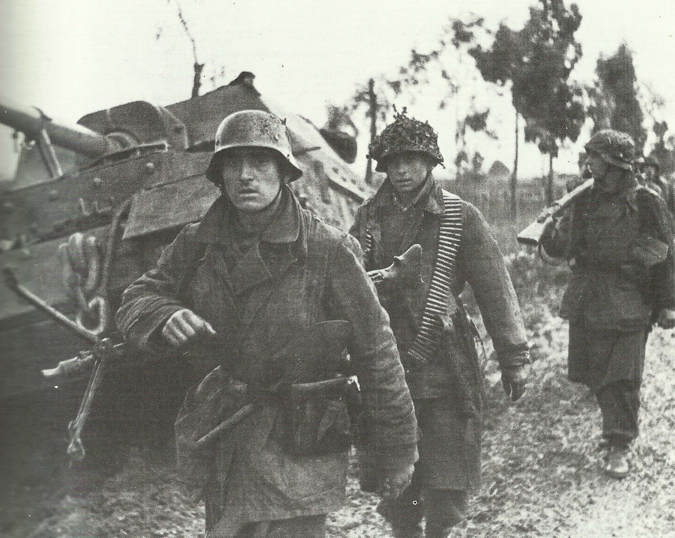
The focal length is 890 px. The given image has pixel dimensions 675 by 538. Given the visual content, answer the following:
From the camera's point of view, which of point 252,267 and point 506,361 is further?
point 506,361

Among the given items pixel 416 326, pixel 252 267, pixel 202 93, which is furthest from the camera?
pixel 202 93

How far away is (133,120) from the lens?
636cm

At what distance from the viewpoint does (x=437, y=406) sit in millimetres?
4926

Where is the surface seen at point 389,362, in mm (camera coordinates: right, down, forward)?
(224, 403, 3830)

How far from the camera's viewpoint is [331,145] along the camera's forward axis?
681 centimetres

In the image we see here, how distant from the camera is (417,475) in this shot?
4980mm

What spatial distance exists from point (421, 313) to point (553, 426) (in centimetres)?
225

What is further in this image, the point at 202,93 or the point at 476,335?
the point at 202,93

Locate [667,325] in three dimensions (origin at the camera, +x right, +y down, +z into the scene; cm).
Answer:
(214, 37, 577)

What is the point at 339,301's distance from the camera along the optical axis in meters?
3.87

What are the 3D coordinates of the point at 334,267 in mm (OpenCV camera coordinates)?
(-13, -9, 3879)

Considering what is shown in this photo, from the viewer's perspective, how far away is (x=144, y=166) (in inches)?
246

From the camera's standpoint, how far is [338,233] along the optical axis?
13.0 feet

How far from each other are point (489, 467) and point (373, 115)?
8.69ft

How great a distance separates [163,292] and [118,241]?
2.29m

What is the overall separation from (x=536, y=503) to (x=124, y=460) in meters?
2.79

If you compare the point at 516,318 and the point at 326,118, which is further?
the point at 326,118

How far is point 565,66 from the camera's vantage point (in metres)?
6.53

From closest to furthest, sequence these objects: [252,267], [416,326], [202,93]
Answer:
[252,267] → [416,326] → [202,93]

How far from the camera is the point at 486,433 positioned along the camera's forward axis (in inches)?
268

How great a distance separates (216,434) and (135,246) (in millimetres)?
2555

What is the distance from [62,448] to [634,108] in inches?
181
